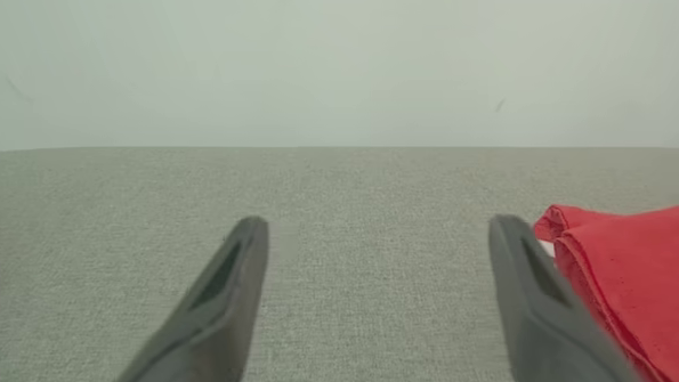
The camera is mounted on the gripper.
- Estimate depth: the spot at pixel (429, 50). Tell me briefly.
- The spot at pixel (429, 50) sits 666mm from the camera.
- Estimate, in the real 3D scene, the distance from the spot at pixel (661, 140) to the spot at pixel (255, 70). Use a full sentence.
- Measured in 3D, the distance from the spot at pixel (661, 140) to the spot at pixel (255, 70) is 539mm.
- Given the spot at pixel (468, 121) and the spot at pixel (29, 336), return the one farther from the camera. Use a full sentence.
- Ranking the spot at pixel (468, 121) and the spot at pixel (29, 336) by depth, the farther comes out as the spot at pixel (468, 121).
- Do you think the spot at pixel (655, 261) or the spot at pixel (661, 140) is closer to the camera? Use a full sentence.
- Of the spot at pixel (655, 261) and the spot at pixel (661, 140), the camera is closer to the spot at pixel (655, 261).
- What's the range from the camera to the spot at pixel (255, 70)? Use a full sentence.
- In this image, the depth of the spot at pixel (255, 70) is roughly 671mm.
- Estimate the camera's range to the spot at pixel (409, 90). Use a full sentence.
- The spot at pixel (409, 90) has a depth from the camera of 685mm.
- If you measured straight from the spot at pixel (409, 90) to the spot at pixel (468, 121) with a ruler, what would you get? Use a full sentence.
- The distance of the spot at pixel (409, 90) from the spot at pixel (468, 121) is about 88mm.
